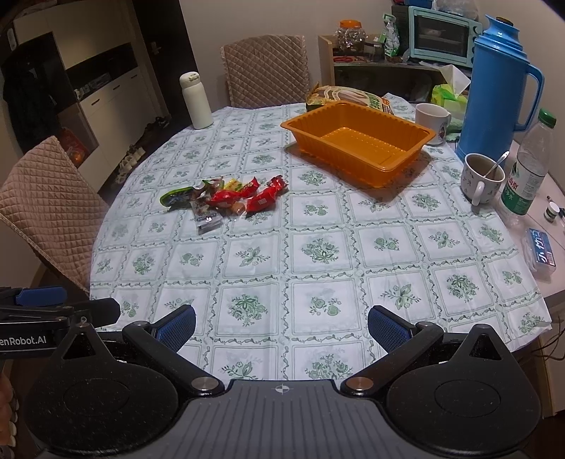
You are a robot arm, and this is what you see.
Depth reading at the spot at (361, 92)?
0.712 m.
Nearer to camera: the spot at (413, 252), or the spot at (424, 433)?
The spot at (424, 433).
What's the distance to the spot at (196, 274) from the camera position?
0.386 m.
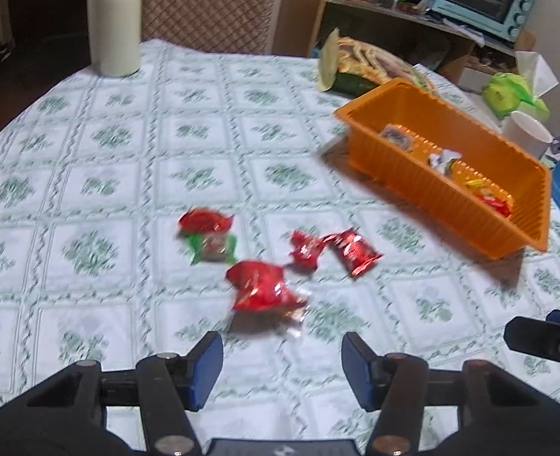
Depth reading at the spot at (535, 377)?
0.279 m.
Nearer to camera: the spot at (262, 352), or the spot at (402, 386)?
The spot at (402, 386).
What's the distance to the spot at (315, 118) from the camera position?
0.494 m.
